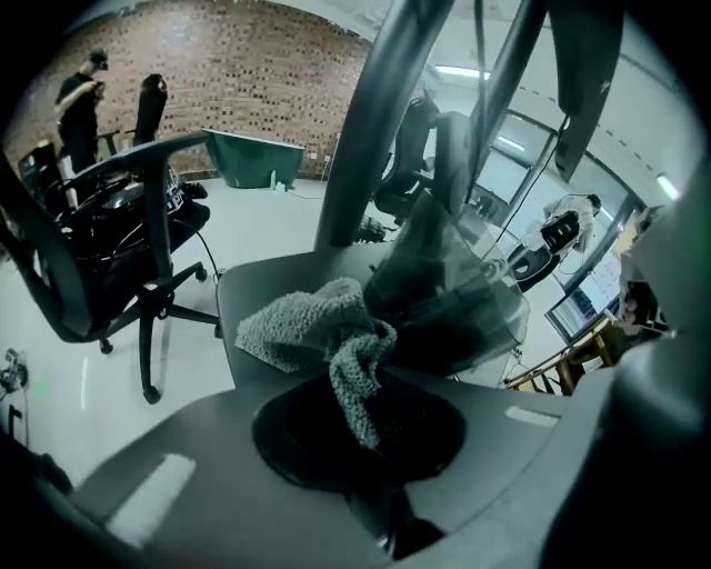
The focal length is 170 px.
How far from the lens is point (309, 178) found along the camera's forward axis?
2515mm

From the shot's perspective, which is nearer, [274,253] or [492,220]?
[274,253]

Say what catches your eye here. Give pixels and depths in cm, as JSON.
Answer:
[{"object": "grey cloth", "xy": [302, 330], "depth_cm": 9.2}]

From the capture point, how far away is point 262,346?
10.0 cm

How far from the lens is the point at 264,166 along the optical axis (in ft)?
5.241

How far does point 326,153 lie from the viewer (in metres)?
2.319

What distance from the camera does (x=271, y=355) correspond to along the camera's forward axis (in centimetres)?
10.1

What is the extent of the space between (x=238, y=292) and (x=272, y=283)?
30mm

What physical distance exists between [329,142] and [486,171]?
2791 mm

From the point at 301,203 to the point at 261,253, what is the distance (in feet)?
3.237

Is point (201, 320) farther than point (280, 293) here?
Yes

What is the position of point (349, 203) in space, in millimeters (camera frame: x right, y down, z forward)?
(-8, -82, 168)

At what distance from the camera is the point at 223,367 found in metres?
0.548

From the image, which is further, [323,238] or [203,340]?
[203,340]

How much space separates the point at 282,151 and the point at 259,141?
0.314 m

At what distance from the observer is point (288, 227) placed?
135.1cm

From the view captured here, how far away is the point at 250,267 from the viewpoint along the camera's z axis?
14.0 cm

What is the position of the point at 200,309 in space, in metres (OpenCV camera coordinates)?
(-0.758, 0.137, 0.638)
